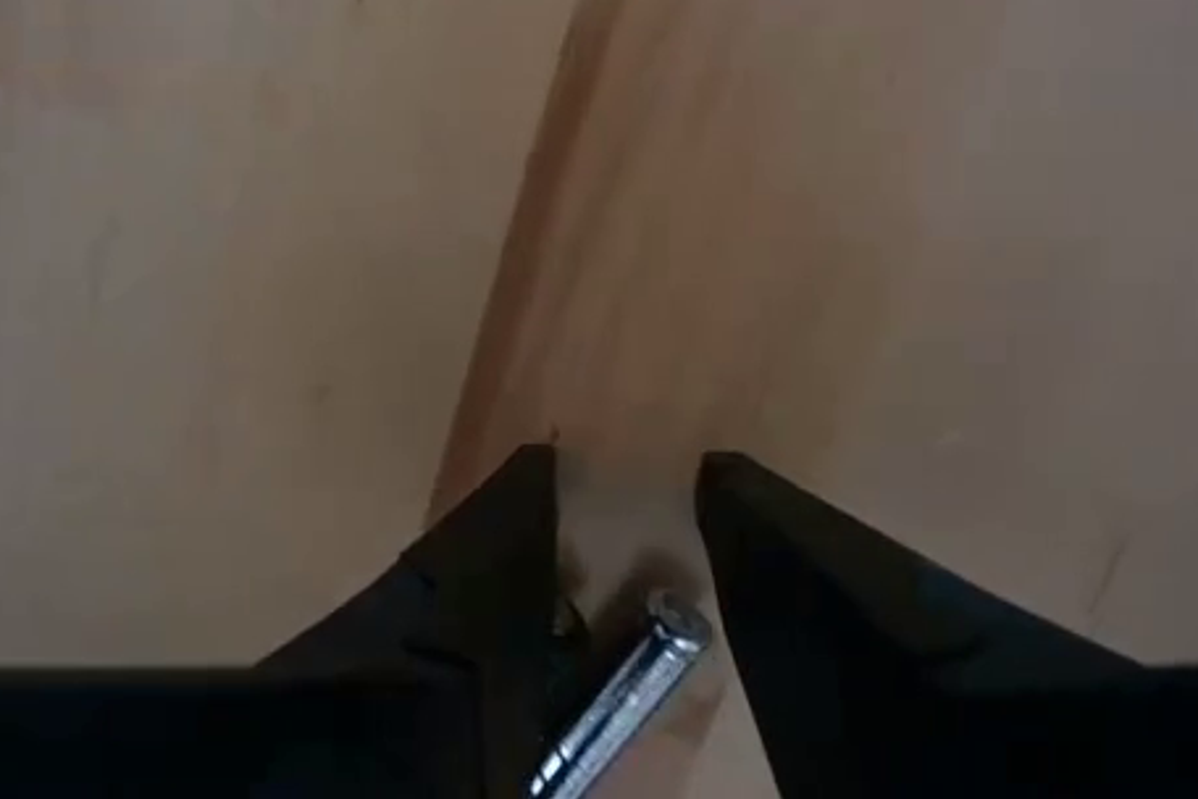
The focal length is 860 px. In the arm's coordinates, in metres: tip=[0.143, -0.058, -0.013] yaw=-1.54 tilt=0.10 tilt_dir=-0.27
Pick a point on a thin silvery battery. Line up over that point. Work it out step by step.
Thin silvery battery: at (616, 695)
Where the gripper would land: (628, 488)
Error right in the image ~ -0.002 m
Error up in the image ~ -0.026 m
Image right, in the arm's axes = (cos(yaw), sin(yaw)) = (cos(-1.54), sin(-1.54)) = (0.031, -1.000)
Image up, in the arm's axes = (-sin(yaw), cos(yaw)) = (1.000, 0.031)
Move = error right * image right + error up * image up = -0.002 * (0.031, -1.000) + (-0.026) * (1.000, 0.031) = (-0.026, 0.001) m
Target = tip + move = (0.143, -0.058) + (-0.026, 0.001) = (0.117, -0.057) m
Length of the move = sqrt((-0.026)**2 + 0.001**2) = 0.026 m
Lined up before moving (within 0.02 m)? 0.026 >= 0.02, so no
